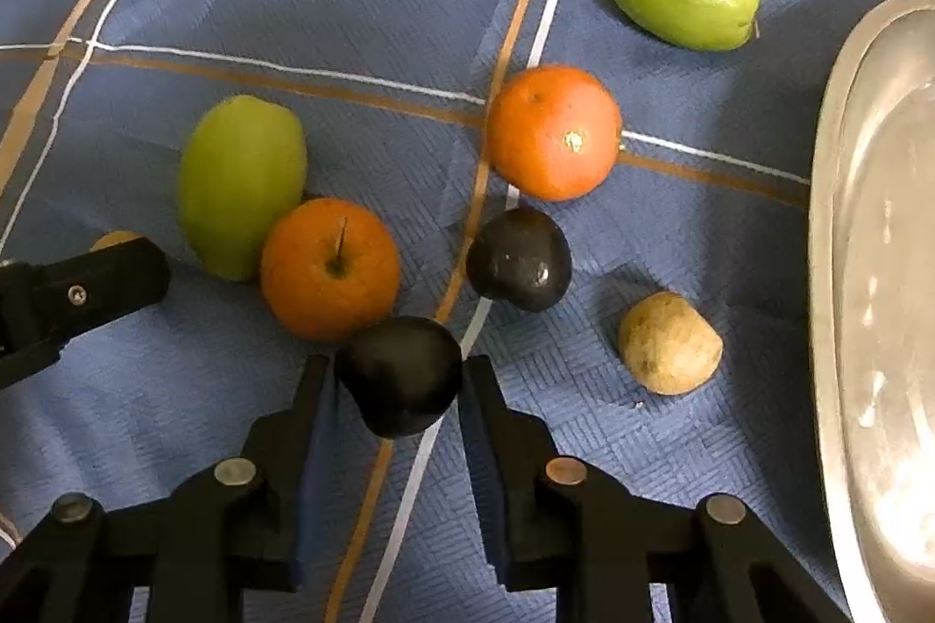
> To slide the orange at 552,123 until it touches the glossy black fruit at 401,368, which way, left or right, must the orange at 552,123 be pushed as seen in the image?
left
> Tracing a straight line with your finger from the glossy black fruit at 401,368 toward the orange at 552,123, do you move left or right?
right
